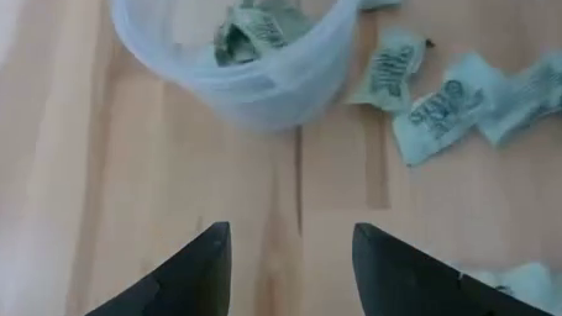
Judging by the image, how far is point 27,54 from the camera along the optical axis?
28.1 centimetres

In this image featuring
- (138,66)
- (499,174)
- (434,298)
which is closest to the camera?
(434,298)

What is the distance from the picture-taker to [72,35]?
0.916ft

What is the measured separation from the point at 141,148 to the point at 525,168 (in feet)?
0.666

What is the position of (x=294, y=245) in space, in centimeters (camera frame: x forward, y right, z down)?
(20.0, 0.7, 4.4)

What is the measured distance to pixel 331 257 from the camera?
0.195 metres

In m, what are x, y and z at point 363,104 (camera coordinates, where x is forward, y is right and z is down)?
(0.219, 0.044, -0.029)

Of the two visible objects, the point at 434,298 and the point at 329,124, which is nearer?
the point at 434,298

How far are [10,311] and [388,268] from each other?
0.231 metres

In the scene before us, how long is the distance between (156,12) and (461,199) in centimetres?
16.4

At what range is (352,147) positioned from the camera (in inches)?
8.36

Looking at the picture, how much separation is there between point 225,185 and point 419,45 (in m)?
0.128

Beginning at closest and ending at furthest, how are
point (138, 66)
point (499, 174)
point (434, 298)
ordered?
point (434, 298) < point (499, 174) < point (138, 66)

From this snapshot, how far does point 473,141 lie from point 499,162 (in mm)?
15

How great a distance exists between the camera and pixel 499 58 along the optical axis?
21.4cm

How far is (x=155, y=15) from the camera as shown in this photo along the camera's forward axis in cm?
17.5

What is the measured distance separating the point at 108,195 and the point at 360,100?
153mm

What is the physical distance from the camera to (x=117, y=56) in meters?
0.264

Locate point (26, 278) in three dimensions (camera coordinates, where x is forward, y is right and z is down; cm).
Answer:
(22.2, -14.9, 7.1)

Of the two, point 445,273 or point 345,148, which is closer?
point 445,273

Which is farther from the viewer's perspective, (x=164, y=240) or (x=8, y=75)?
(x=8, y=75)

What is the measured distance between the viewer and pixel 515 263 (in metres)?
0.180

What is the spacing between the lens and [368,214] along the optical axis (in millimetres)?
199
